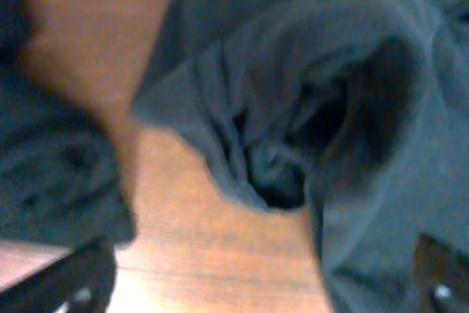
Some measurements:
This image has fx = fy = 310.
For alignment with the cloth seen at (39, 195), what lateral step should the arm take?
Left: 13.9 cm

Compute the depth of the cloth seen at (39, 195) in camera coordinates.
Approx. 19.0 cm

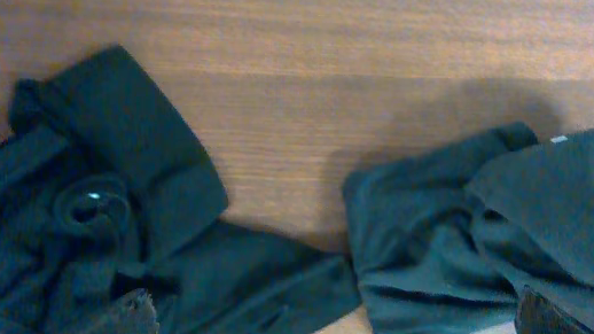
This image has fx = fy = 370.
For alignment with the cloth seen at (490, 216), what lateral step should the arm take?
Right: 12.0 cm

Compute the depth of the cloth seen at (490, 216) in camera coordinates.
Approx. 29.5 cm

